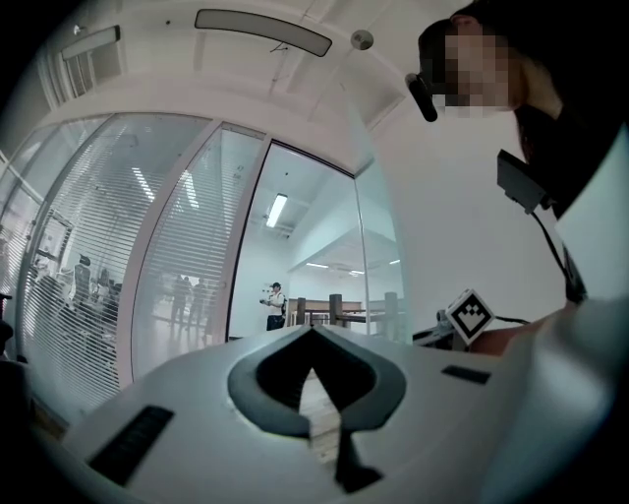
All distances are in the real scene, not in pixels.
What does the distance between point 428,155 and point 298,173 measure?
7.762ft

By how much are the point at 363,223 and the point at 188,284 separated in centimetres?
121.0

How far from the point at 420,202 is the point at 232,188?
4.466 feet

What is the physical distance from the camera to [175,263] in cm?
52.1

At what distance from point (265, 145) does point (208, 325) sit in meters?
1.20

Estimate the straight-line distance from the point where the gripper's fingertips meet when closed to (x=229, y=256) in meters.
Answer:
0.67

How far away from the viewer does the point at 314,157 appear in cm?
117.0

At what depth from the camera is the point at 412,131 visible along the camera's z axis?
3.772 ft

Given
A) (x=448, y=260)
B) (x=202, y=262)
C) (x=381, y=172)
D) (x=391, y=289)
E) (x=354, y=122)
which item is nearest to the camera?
(x=202, y=262)

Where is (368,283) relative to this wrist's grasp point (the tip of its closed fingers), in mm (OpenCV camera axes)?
(383, 174, 900)

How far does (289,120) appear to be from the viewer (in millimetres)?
1167

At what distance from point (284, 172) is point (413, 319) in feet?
10.15

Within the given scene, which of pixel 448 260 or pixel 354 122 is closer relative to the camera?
pixel 448 260

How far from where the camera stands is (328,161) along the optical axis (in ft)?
4.04

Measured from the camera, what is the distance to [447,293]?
2.404ft

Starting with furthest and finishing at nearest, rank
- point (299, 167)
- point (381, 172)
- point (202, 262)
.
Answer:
point (299, 167), point (381, 172), point (202, 262)

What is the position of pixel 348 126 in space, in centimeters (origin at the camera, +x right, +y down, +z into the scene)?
(51.8, -185.5, 177.3)

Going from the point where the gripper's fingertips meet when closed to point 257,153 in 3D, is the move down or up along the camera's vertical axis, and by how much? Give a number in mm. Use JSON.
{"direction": "up", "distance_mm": 752}

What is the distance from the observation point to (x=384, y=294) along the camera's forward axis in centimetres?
102.7

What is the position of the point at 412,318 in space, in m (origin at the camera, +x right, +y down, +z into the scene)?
(0.706, 0.473, 0.893)

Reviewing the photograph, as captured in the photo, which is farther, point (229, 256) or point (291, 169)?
point (291, 169)

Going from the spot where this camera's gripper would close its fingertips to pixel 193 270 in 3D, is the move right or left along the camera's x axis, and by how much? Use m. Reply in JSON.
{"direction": "left", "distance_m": 0.544}

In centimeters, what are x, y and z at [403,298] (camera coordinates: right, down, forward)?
(67.2, 34.8, 98.1)

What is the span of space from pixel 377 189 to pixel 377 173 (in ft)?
0.73

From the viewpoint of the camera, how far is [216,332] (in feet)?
1.75

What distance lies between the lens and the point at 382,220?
129.5cm

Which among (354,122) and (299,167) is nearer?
(354,122)
